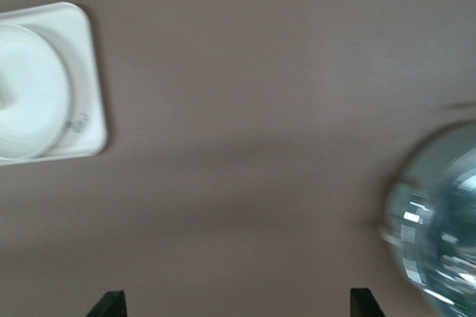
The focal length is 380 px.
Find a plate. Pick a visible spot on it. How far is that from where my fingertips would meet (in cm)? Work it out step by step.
Where the fingertips would meet: pixel (238, 296), depth ≈ 16.4 cm
Plate: pixel (17, 59), depth ≈ 56.3 cm
Ahead = object depth - fingertip depth = 56.3 - 16.4 = 39.9 cm
Right of the fingertips ≈ -35.9 cm
Down from the fingertips ≈ -20.8 cm
Distance = sqrt(ahead^2 + right^2 + down^2) = sqrt(39.9^2 + (-35.9)^2 + (-20.8)^2) = 57.6 cm
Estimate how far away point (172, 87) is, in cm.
53.4
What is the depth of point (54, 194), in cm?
58.7
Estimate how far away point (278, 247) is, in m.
0.54
